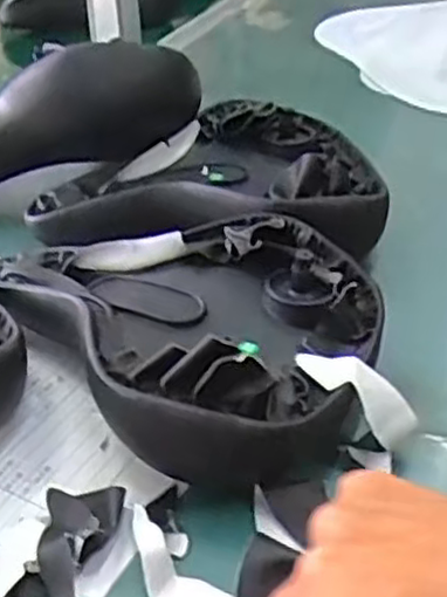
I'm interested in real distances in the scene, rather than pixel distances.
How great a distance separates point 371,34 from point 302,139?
448 mm

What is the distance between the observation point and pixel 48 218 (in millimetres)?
578

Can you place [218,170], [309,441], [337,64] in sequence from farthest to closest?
[337,64] → [218,170] → [309,441]

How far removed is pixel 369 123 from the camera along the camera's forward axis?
850 mm

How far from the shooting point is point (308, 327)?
18.06 inches

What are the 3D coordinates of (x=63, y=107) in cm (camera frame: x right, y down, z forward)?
(-11.9, -14.2, 60.0)

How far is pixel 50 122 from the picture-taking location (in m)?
0.61

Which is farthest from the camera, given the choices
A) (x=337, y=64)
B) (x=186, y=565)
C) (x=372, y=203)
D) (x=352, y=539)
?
(x=337, y=64)

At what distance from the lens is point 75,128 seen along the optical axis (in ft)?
2.02

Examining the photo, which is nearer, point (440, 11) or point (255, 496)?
point (255, 496)

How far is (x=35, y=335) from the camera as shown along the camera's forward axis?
19.92 inches

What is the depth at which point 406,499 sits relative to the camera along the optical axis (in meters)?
0.24

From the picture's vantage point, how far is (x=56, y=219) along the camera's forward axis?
0.58m

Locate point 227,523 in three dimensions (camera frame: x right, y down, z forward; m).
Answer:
(0.002, 0.108, 0.386)

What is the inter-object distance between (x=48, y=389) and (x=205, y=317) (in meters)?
0.10

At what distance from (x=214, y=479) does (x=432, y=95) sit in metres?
0.56

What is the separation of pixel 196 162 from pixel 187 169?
16 mm

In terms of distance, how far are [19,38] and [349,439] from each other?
851 millimetres

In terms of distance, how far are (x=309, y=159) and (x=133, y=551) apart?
28.4cm

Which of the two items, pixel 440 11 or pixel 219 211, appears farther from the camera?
pixel 440 11

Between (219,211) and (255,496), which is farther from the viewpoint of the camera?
(219,211)

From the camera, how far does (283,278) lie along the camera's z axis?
47.9cm

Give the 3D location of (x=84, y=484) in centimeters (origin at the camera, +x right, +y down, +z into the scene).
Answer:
(-7.1, 9.5, 40.9)
